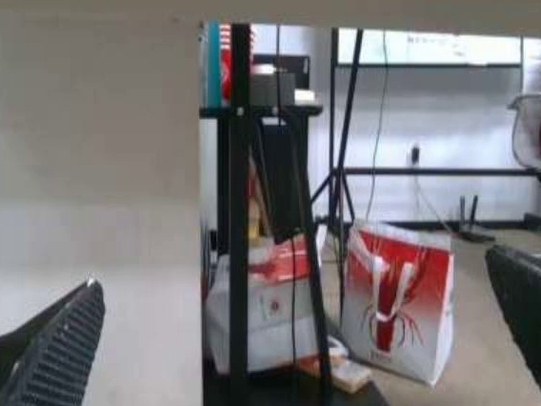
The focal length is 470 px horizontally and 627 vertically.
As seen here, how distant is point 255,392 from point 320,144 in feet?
6.477

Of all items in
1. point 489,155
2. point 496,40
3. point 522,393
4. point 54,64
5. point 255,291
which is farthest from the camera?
point 489,155

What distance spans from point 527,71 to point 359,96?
1.061 meters

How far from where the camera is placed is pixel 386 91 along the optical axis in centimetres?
299.2

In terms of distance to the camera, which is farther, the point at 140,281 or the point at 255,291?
the point at 255,291

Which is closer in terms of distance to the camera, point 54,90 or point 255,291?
point 54,90

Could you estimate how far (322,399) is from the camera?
1038 millimetres

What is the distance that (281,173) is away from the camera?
9.419ft

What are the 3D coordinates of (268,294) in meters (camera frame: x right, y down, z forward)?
(-0.006, 0.158, 1.049)

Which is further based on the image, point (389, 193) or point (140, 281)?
point (389, 193)

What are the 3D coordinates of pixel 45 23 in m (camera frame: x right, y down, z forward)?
(-0.367, -0.219, 0.752)

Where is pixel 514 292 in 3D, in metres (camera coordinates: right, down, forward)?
(0.057, 0.016, 0.109)

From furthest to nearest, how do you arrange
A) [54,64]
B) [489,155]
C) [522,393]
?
[489,155] → [522,393] → [54,64]

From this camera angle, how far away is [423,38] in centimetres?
272.1

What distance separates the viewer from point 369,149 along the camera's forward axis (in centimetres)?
302.8

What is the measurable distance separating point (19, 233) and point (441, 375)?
1.145 metres

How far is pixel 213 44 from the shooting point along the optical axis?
1.049m

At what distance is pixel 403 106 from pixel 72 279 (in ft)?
8.475

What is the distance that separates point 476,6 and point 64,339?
2.575 ft

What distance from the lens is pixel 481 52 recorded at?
2791 mm

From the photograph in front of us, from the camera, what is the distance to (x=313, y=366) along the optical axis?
112.1 cm

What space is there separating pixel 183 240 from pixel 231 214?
15.5 centimetres

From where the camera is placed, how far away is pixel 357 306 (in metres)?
1.385
